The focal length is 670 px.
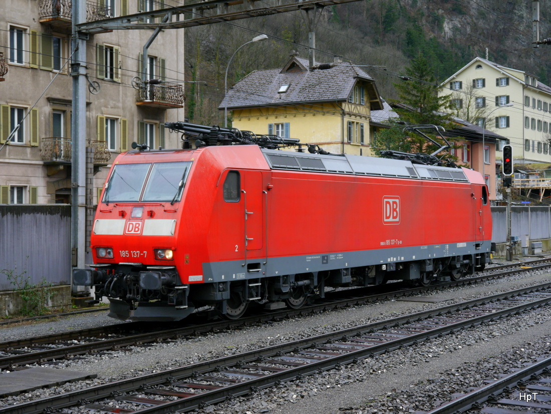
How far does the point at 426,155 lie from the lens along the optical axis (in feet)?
64.8

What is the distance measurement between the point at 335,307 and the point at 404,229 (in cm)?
343

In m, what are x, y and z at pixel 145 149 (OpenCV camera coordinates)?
(-2.49, -1.10, 12.88)

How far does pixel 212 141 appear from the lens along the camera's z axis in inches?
487

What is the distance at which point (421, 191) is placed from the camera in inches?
703

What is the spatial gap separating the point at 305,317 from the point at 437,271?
7093 mm

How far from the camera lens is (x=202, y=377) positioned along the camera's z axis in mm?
8531

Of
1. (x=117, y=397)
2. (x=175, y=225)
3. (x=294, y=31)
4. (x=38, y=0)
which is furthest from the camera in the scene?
(x=294, y=31)

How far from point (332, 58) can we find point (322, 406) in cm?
6223

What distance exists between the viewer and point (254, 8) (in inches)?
516

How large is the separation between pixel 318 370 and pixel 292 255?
4663mm

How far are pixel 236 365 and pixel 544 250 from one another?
3078cm

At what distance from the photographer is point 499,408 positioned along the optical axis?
24.2 ft

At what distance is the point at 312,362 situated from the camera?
30.8 feet

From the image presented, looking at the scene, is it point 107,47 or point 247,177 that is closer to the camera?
point 247,177

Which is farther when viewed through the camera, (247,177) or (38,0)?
(38,0)

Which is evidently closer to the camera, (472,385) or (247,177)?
(472,385)

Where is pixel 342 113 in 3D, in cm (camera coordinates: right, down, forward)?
(423, -592, 4250)

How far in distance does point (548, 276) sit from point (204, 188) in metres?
15.2

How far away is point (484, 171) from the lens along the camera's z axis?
56.8m

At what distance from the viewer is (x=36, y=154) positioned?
85.0 feet

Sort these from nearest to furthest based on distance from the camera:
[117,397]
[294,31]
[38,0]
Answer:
1. [117,397]
2. [38,0]
3. [294,31]

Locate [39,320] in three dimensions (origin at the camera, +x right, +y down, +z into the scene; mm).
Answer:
(-4636, 2237, 13219)
